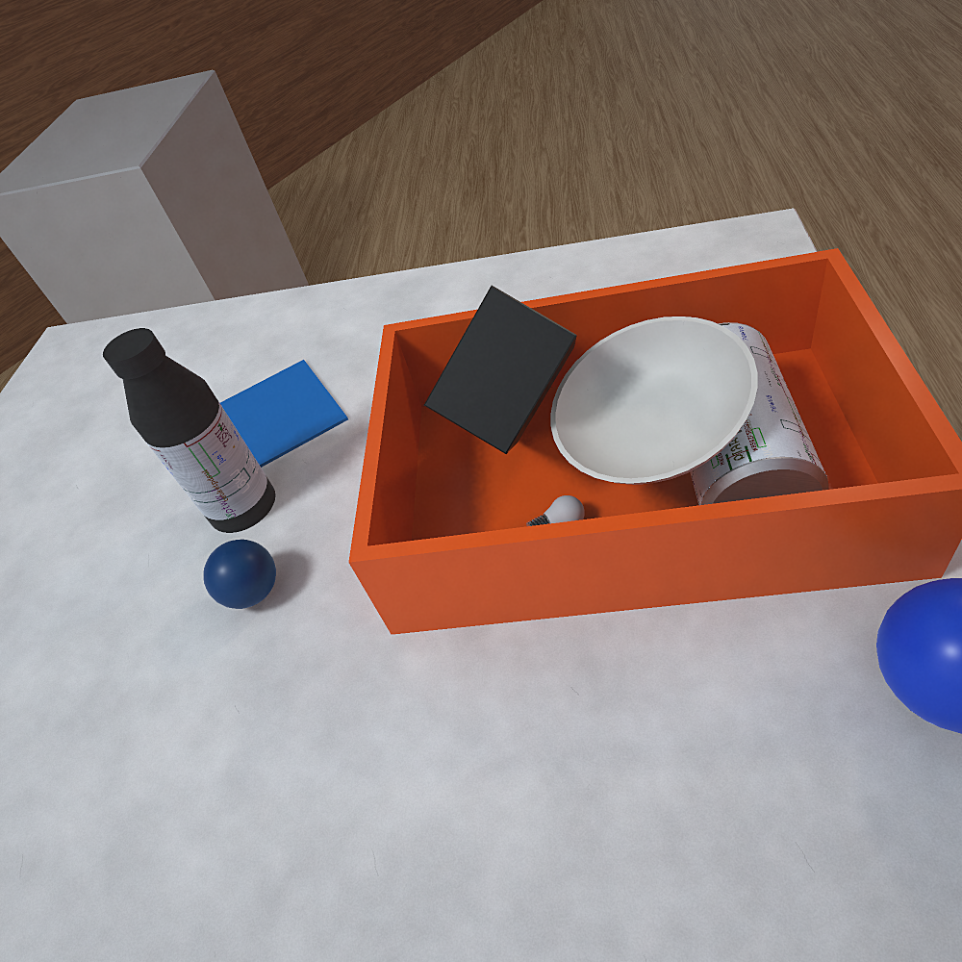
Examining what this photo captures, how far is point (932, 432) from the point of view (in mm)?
340

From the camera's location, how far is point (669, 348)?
1.351 ft

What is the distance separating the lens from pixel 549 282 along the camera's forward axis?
615mm

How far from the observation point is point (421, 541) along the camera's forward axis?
0.36 m

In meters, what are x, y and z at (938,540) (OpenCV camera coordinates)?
(0.224, 0.029, 0.344)

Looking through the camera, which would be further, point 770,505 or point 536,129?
point 536,129

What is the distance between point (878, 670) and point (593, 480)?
18.9 centimetres

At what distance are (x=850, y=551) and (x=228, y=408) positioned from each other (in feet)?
1.53

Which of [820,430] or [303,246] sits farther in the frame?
[303,246]

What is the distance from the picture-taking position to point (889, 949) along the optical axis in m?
0.27

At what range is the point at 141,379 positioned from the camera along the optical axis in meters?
0.40

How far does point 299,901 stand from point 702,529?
10.13 inches

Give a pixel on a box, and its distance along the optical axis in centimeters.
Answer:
(501, 370), 38.3 centimeters

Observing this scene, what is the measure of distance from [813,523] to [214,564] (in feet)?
1.08

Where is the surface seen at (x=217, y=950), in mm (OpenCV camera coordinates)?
(-120, 214, 320)

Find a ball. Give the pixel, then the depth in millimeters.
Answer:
(240, 573), 417 millimeters

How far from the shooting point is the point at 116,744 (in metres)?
0.40

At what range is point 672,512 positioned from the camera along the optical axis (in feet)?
1.11

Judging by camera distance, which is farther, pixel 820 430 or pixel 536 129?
pixel 536 129
